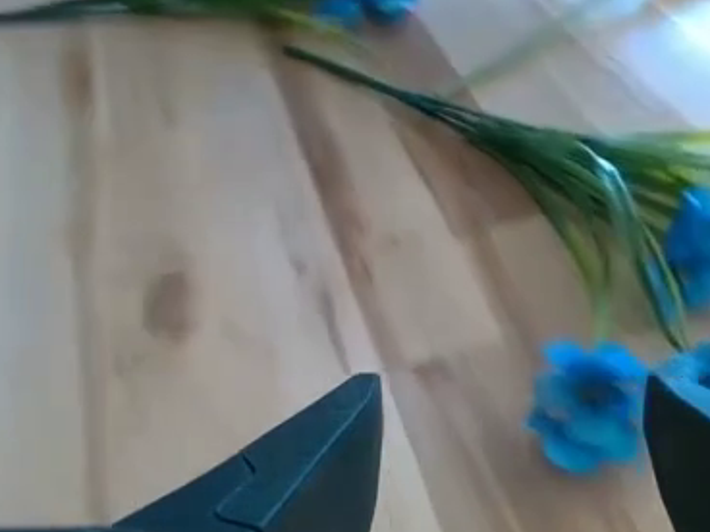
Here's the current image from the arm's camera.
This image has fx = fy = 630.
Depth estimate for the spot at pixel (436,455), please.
7.5 inches
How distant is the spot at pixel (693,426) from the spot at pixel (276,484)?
2.2 inches
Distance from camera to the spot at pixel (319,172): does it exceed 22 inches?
No
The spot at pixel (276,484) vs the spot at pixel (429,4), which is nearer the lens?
The spot at pixel (276,484)
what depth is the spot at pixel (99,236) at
10.7 inches
